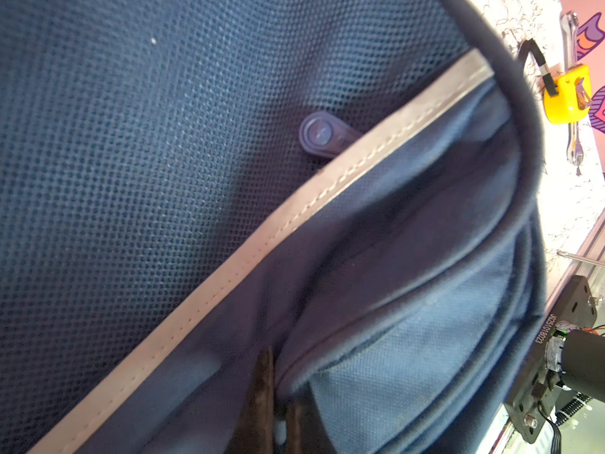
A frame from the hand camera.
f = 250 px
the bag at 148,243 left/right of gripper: Left
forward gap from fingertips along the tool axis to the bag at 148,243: 0.009 m
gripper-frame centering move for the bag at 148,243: Left: 0.041 m, up: 0.045 m
